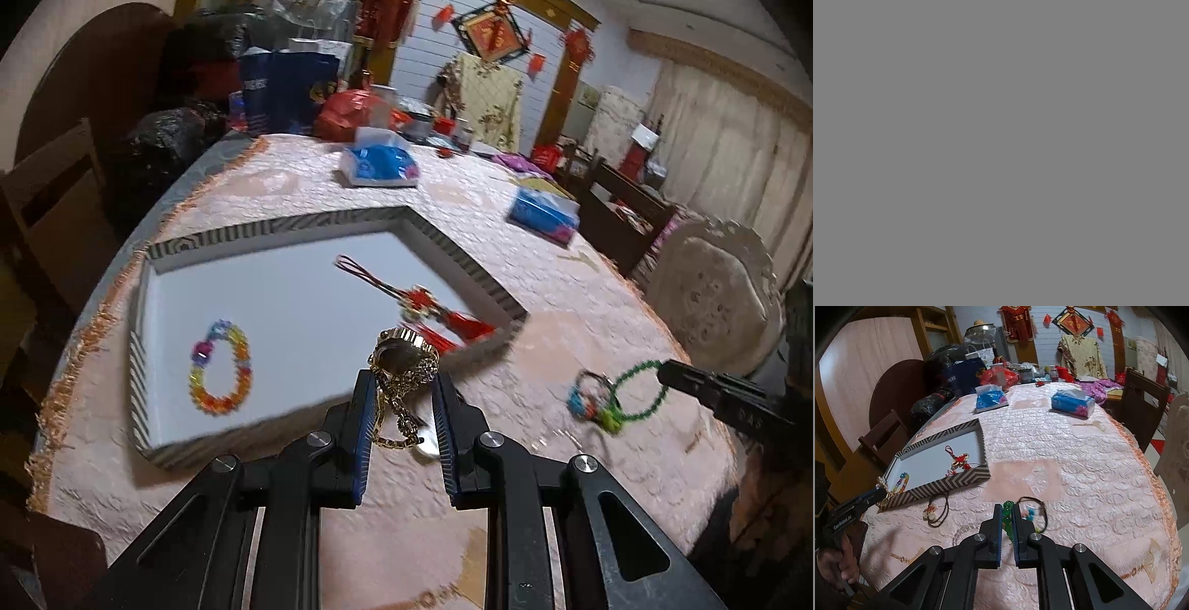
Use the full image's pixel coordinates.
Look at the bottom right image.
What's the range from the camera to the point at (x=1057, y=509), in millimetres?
205
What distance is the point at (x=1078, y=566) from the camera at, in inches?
2.1
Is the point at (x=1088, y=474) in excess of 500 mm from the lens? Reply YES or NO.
NO.
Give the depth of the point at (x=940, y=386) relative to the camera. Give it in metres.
1.220
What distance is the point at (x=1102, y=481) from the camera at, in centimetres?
21.7
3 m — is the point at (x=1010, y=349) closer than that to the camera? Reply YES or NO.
YES.
